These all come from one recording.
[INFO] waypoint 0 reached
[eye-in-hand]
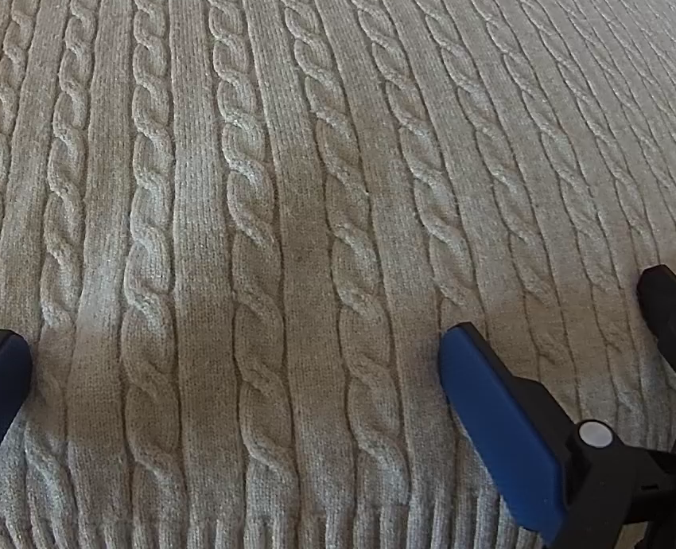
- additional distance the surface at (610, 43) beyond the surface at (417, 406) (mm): 73
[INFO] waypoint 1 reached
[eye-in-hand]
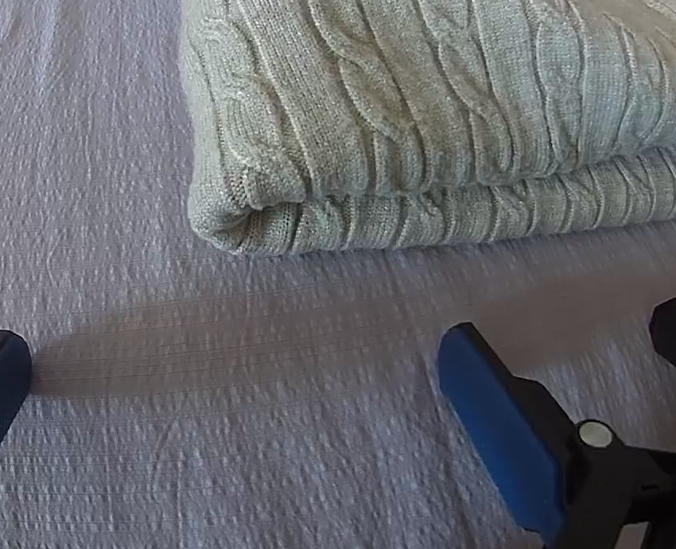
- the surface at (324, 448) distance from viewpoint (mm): 110
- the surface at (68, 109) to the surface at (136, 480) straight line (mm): 120
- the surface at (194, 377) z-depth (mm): 112
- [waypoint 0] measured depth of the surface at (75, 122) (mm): 122
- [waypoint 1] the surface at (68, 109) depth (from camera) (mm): 140
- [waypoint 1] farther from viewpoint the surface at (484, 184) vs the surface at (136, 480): surface at (484, 184)
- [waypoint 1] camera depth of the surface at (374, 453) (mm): 111
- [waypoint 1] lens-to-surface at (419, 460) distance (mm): 112
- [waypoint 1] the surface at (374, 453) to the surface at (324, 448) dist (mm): 12
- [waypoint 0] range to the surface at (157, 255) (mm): 114
